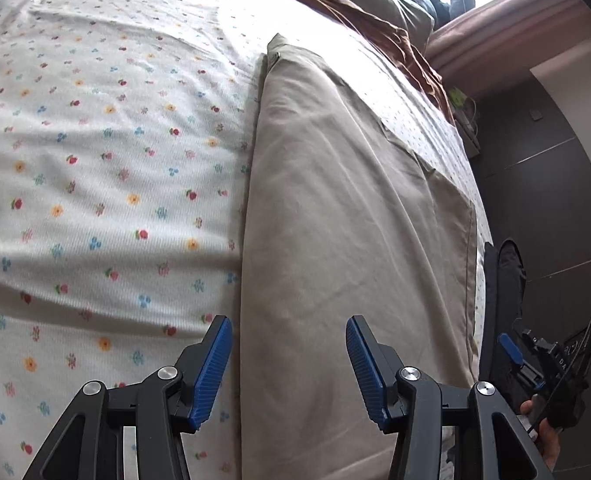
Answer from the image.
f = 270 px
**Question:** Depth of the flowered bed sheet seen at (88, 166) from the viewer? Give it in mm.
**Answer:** 122 millimetres

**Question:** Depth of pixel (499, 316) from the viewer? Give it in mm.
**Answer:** 405 millimetres

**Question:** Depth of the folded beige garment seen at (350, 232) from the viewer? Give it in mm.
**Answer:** 168 millimetres

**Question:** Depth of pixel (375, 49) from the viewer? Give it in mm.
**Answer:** 541 millimetres

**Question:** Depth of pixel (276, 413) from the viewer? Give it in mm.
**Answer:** 113 millimetres

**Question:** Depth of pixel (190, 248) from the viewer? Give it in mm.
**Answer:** 151 millimetres

